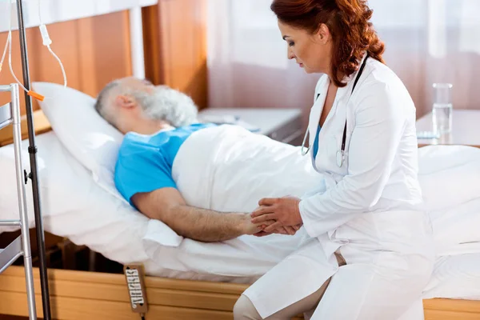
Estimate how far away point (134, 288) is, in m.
3.651
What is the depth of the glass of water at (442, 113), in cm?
453.8
